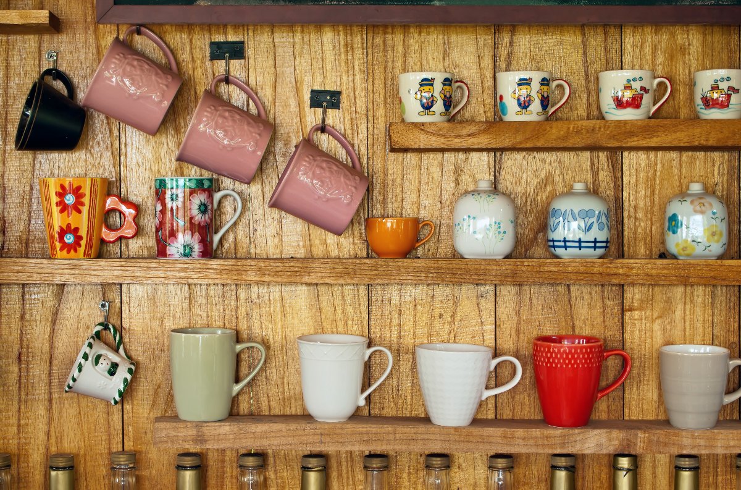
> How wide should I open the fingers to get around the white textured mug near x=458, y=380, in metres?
0.114 m.
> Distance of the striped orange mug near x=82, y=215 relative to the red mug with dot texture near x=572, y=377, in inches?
23.0 in.
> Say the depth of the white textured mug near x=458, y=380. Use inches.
52.6 in.
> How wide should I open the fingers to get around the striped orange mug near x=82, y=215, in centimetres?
10.8 cm.
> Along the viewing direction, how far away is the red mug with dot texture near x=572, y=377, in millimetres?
1332 mm.
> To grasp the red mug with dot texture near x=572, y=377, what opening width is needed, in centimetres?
10.5 cm.
